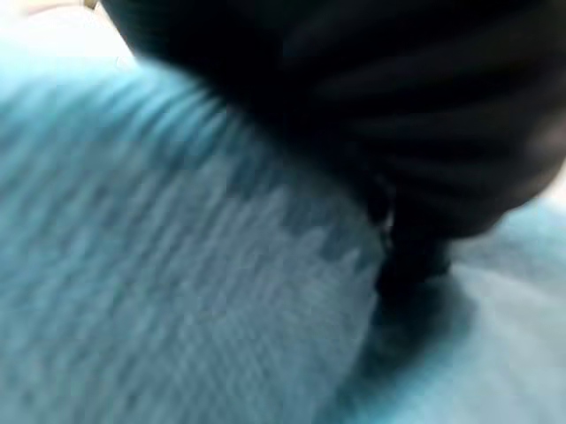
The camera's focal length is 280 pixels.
Q: Pixel <348, 182> is how far from the camera, in centimeters?
A: That's 7.8 cm.
Q: Pixel <223, 141> is how far from the camera, in centimeters?
A: That's 7.2 cm.
Q: Pixel <164, 60> is how far from the camera, in centimeters?
A: That's 7.1 cm.
